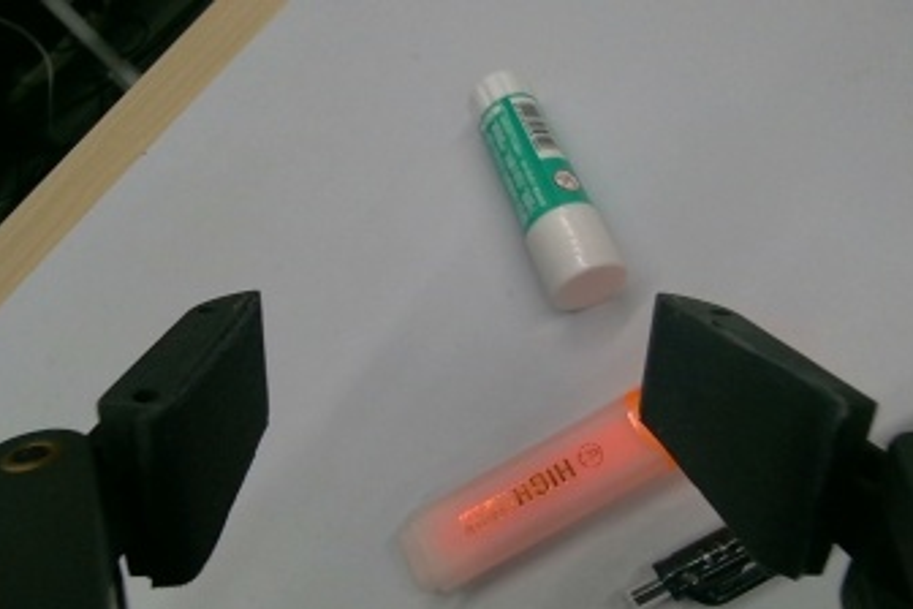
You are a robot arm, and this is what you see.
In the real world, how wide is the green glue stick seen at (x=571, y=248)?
2.2cm
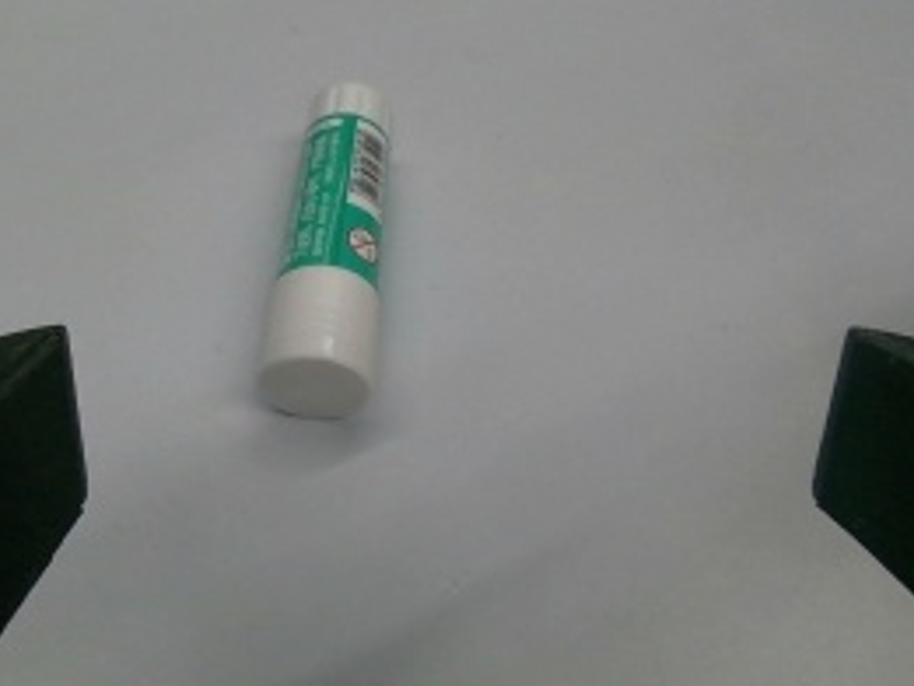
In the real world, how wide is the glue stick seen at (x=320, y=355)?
2.2cm
